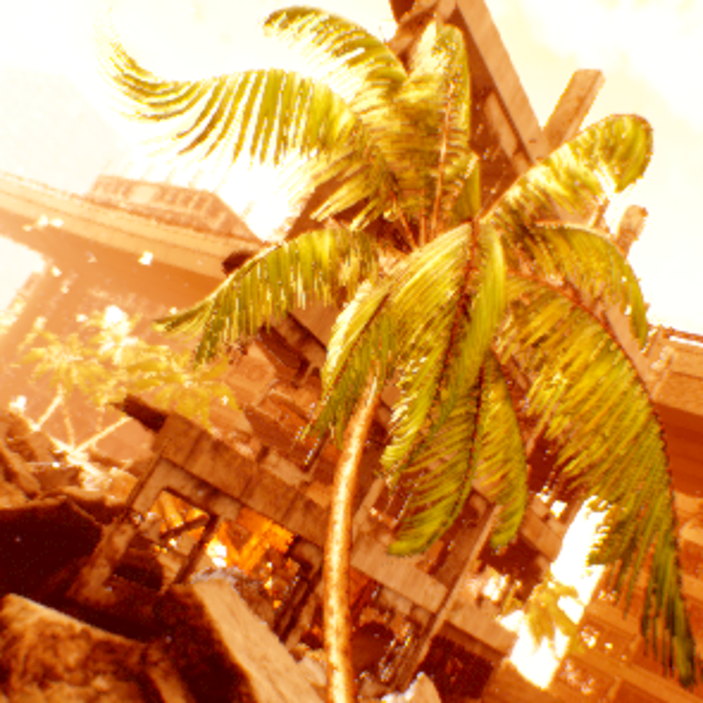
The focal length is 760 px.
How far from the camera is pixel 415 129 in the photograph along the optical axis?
23.2 feet

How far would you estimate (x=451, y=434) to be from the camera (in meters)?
6.56

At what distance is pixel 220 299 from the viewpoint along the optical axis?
8124 millimetres

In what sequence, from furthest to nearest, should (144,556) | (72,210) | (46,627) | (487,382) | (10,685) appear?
(72,210) → (144,556) → (46,627) → (10,685) → (487,382)

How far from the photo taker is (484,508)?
19.0 m

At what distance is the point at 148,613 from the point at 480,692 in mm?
13163

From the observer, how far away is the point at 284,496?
1337cm

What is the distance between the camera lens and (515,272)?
7.23 metres

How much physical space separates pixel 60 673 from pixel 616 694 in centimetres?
4258

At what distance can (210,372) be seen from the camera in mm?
52727

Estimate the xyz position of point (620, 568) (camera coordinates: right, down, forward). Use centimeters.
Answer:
(224, 182, 640)

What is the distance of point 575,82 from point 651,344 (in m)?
9.93

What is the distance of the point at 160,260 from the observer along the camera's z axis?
5790 centimetres

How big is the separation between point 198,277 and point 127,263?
1323cm

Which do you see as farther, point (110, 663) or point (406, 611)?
point (406, 611)

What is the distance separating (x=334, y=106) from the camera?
6514mm

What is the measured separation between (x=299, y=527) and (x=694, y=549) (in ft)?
129

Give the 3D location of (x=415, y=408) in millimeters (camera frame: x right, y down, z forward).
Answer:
(427, 393, 5166)

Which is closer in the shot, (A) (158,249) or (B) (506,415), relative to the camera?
(B) (506,415)

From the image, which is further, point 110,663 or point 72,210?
point 72,210

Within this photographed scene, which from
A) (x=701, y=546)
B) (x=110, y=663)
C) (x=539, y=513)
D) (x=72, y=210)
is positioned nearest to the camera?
(x=110, y=663)

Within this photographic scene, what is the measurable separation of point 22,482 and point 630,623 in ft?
147

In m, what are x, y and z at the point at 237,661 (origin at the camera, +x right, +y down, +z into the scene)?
(-1.54, 4.15, 10.01)
